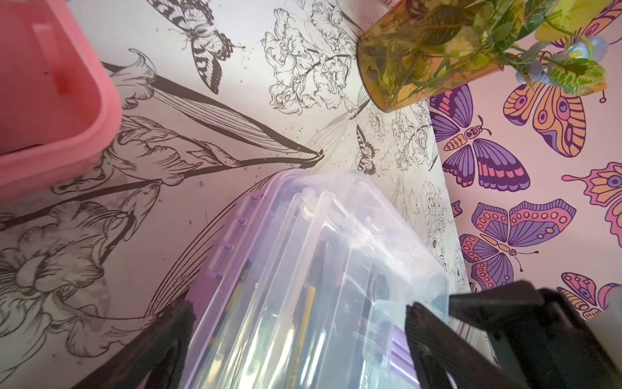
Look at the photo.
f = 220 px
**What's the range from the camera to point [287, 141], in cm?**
Close to 25.0 cm.

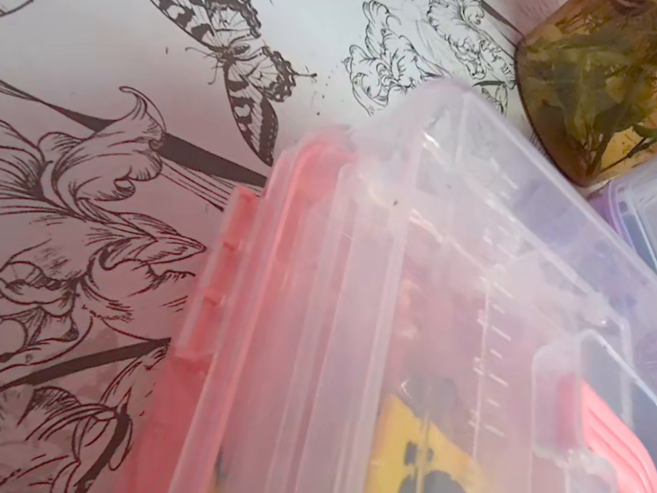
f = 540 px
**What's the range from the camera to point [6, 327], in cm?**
Close to 17.5 cm.

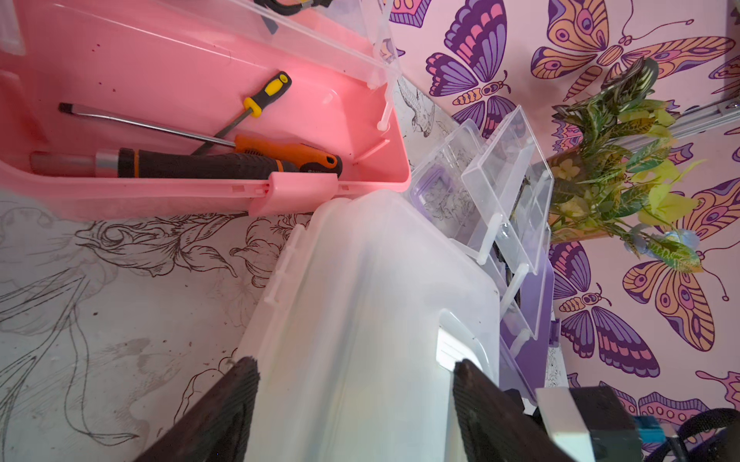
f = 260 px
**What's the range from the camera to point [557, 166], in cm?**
Close to 45.4 cm.

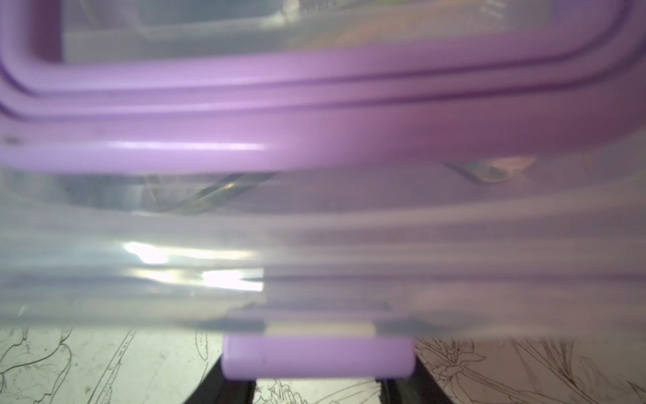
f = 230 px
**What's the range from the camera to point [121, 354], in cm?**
Close to 15.2 cm.

